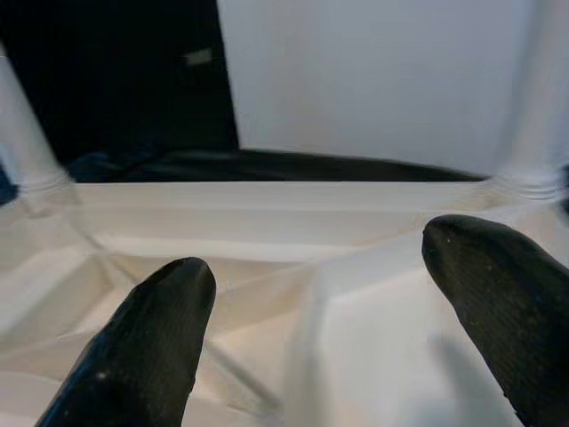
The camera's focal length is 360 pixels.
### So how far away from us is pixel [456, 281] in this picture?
86mm

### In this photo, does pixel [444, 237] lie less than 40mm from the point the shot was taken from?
No

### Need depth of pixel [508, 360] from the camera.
69mm

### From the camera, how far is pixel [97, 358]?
61mm

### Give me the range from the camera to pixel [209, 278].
100mm

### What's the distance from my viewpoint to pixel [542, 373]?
62mm

